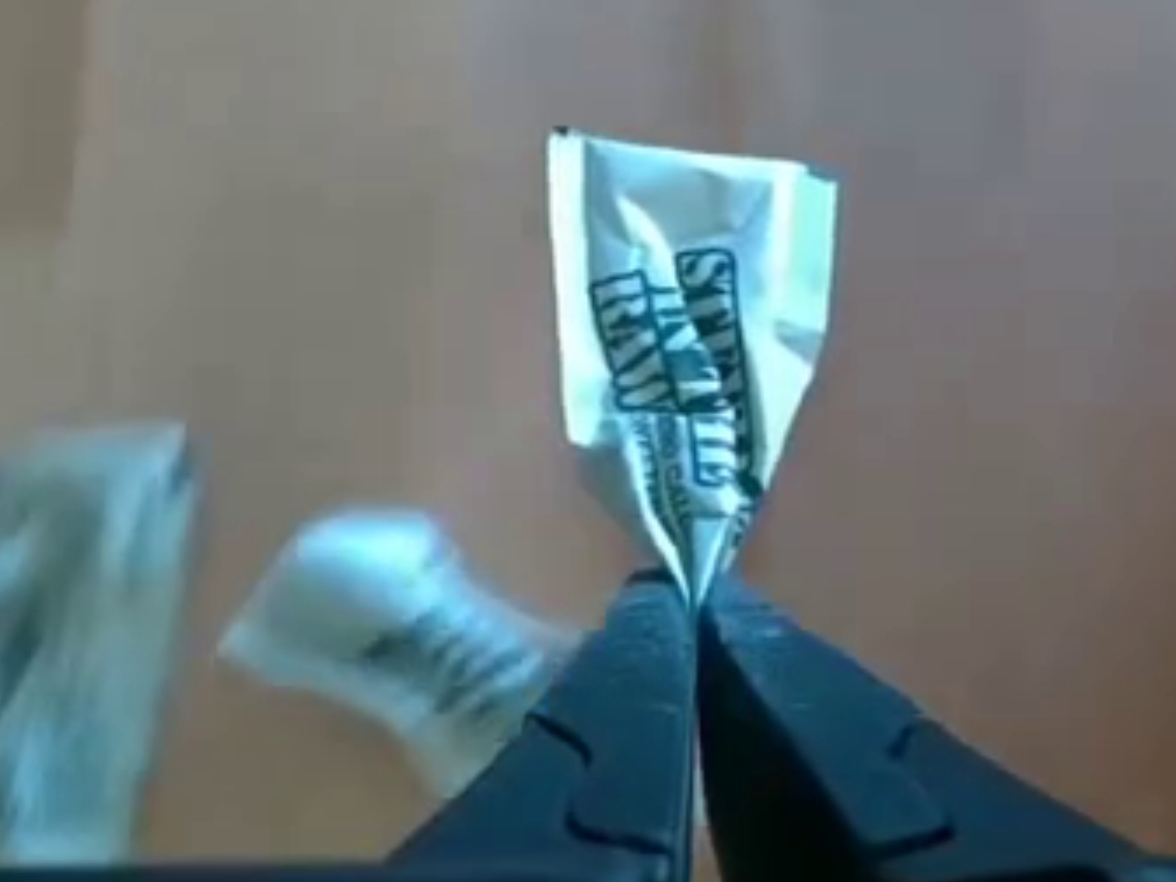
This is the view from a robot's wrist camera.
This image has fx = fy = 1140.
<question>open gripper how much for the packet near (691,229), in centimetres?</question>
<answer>2.6</answer>
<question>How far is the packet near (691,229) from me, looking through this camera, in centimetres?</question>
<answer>12.4</answer>
